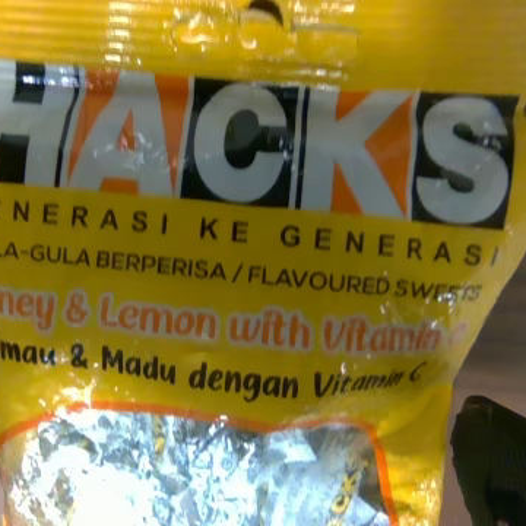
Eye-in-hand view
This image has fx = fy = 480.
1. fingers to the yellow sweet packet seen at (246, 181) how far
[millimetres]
52 millimetres
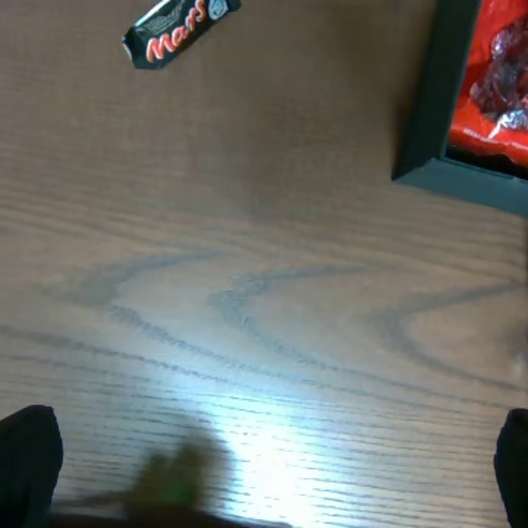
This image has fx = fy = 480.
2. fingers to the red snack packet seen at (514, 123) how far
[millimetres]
273 millimetres
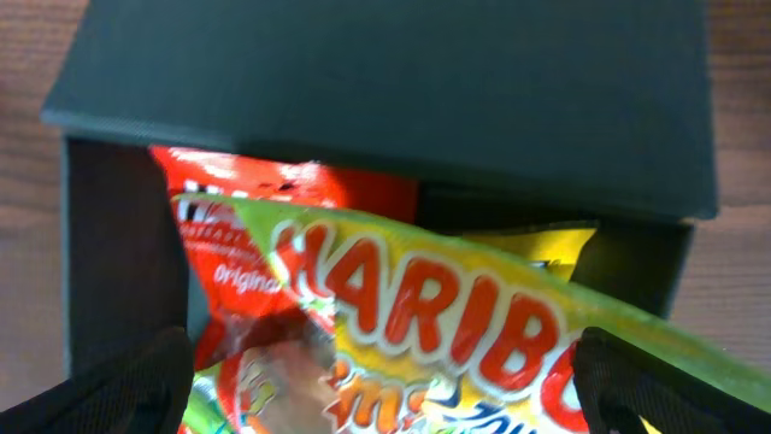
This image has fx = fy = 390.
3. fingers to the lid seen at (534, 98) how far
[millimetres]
89 millimetres
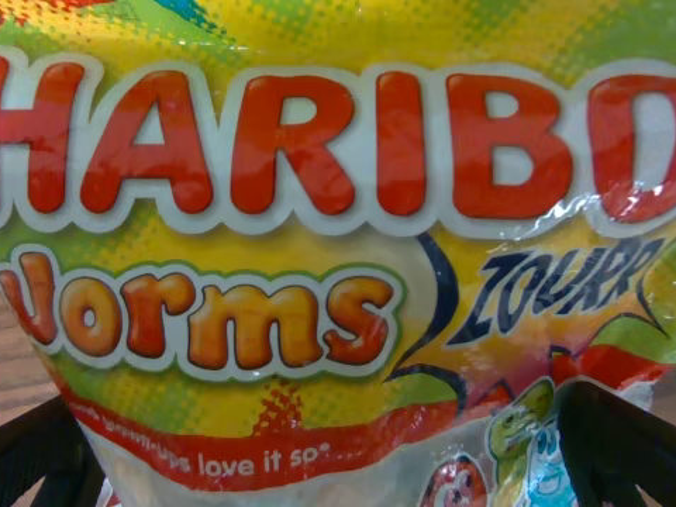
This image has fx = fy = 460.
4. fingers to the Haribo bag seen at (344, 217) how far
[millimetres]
55 millimetres
